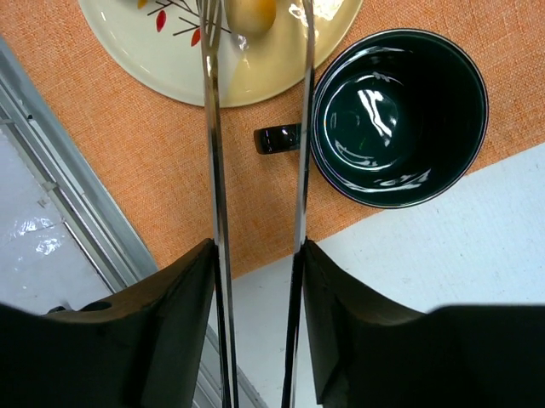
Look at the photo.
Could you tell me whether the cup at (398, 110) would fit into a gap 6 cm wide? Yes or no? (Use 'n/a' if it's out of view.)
no
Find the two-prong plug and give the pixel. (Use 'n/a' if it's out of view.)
n/a
